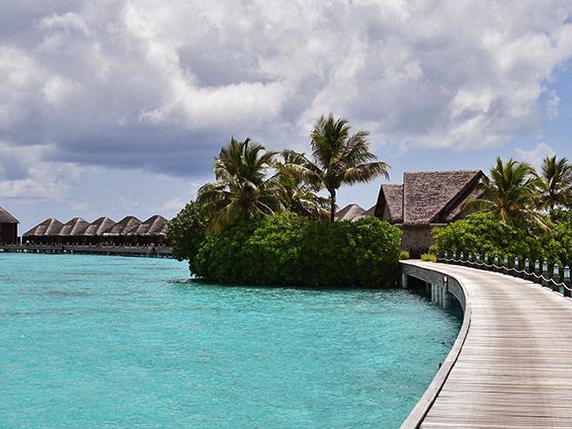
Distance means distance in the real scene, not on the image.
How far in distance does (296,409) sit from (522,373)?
13.0ft

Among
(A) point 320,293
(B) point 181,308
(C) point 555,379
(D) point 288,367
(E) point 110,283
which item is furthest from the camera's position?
(E) point 110,283

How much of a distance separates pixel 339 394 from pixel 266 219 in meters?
26.2

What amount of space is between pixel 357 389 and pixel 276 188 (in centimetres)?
2776

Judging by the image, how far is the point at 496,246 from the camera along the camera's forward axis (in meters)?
38.4

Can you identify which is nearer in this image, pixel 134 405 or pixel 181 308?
pixel 134 405

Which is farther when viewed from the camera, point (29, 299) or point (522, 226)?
point (522, 226)

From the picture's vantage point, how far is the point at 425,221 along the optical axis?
45840mm

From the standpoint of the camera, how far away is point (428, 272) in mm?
31065

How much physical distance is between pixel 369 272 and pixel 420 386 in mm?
24068

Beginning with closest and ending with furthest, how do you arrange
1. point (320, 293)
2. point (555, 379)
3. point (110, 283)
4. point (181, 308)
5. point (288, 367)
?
point (555, 379), point (288, 367), point (181, 308), point (320, 293), point (110, 283)

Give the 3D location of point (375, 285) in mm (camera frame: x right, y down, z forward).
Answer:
(4324, 3400, 38478)

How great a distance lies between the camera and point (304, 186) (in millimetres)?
45065

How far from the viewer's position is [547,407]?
26.6ft

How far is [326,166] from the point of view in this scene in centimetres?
3974

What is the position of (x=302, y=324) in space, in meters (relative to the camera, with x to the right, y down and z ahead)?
(0.49, 3.23, 23.41)

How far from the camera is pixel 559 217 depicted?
1779 inches

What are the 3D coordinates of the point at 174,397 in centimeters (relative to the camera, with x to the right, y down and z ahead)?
(-189, 310, 1345)

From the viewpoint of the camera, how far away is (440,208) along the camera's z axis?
152 ft

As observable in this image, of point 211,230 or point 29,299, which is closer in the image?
point 29,299

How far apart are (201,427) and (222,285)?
28.4 metres

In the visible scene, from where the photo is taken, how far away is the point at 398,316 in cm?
2554

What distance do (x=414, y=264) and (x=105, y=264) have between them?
44.9m
